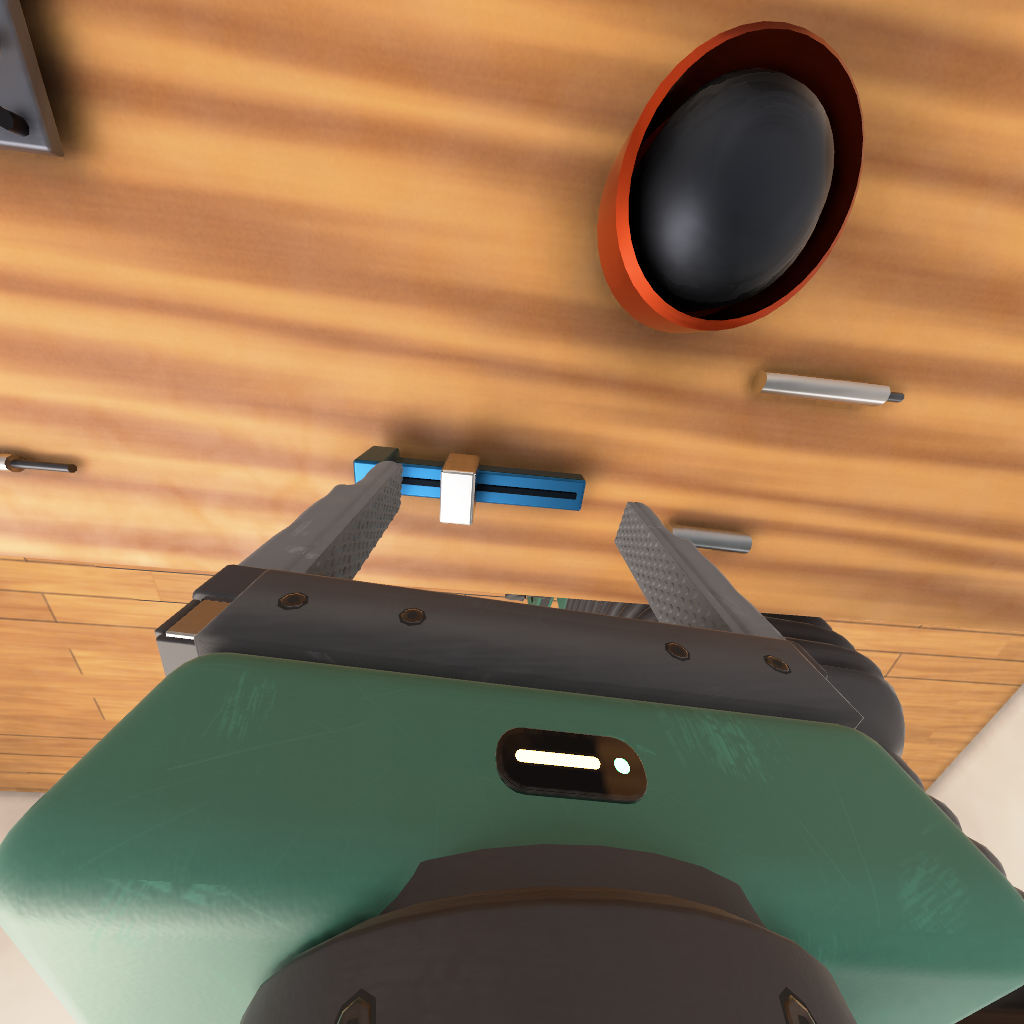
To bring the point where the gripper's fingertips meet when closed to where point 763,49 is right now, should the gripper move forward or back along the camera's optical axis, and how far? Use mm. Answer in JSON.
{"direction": "back", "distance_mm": 45}

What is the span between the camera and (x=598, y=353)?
230 mm

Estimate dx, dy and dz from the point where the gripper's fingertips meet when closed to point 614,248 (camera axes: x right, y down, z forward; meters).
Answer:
(0.045, -0.114, -0.020)

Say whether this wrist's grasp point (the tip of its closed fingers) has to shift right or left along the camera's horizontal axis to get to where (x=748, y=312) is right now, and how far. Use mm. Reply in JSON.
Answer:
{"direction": "right", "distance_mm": 110}

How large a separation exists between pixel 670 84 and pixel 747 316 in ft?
0.295

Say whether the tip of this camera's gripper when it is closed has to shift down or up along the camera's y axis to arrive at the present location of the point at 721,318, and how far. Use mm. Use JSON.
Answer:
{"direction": "up", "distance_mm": 95}

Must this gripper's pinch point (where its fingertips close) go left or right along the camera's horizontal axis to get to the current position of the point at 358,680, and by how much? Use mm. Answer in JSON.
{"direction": "left", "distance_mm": 23}

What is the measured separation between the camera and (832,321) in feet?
0.739

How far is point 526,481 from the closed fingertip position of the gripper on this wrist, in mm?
54

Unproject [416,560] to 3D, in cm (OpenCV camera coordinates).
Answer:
(-7.4, 3.8, 28.8)

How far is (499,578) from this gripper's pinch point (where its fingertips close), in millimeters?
125

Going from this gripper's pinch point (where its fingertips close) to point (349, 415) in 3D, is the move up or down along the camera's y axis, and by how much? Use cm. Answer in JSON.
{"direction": "up", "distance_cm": 6.0}

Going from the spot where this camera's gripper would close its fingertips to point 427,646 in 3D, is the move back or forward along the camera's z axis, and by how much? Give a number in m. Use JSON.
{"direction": "back", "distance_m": 0.125}

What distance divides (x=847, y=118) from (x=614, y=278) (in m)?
0.098

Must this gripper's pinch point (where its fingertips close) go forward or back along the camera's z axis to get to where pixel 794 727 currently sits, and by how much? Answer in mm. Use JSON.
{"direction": "back", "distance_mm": 127}

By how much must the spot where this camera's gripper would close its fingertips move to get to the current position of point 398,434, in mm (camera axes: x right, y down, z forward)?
(-77, -48, 63)

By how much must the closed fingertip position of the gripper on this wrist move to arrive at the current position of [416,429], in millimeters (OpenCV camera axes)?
(-64, -51, 62)

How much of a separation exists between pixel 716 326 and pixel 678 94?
0.094 metres

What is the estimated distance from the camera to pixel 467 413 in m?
0.244

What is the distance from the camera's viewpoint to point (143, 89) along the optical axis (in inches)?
7.05
